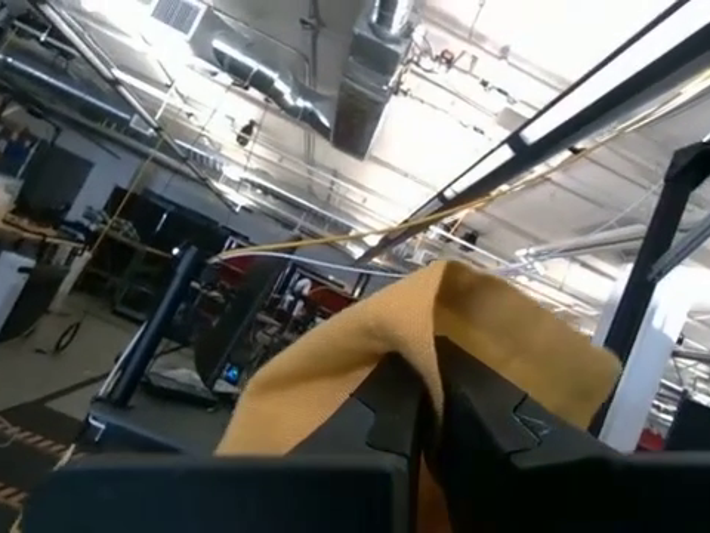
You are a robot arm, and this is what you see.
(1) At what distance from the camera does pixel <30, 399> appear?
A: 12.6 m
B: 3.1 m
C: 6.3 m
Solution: B
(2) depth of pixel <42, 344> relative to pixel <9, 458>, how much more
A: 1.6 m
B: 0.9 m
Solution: A
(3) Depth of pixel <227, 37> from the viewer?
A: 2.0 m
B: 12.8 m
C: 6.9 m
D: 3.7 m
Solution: D
